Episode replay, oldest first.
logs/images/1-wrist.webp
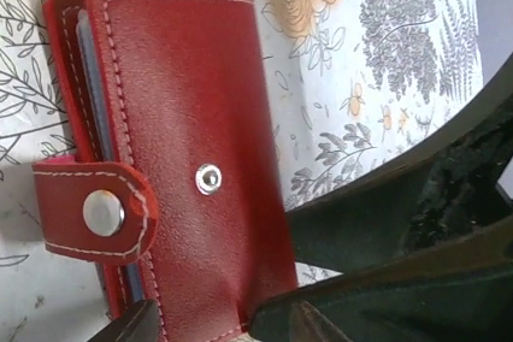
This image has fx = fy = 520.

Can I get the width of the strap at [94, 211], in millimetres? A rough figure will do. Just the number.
22
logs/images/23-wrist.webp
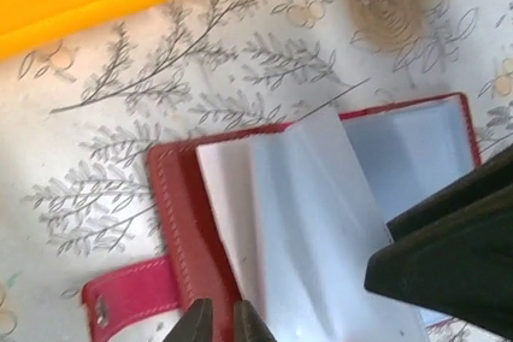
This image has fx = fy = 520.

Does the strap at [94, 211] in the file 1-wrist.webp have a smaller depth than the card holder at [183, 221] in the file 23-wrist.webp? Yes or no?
Yes.
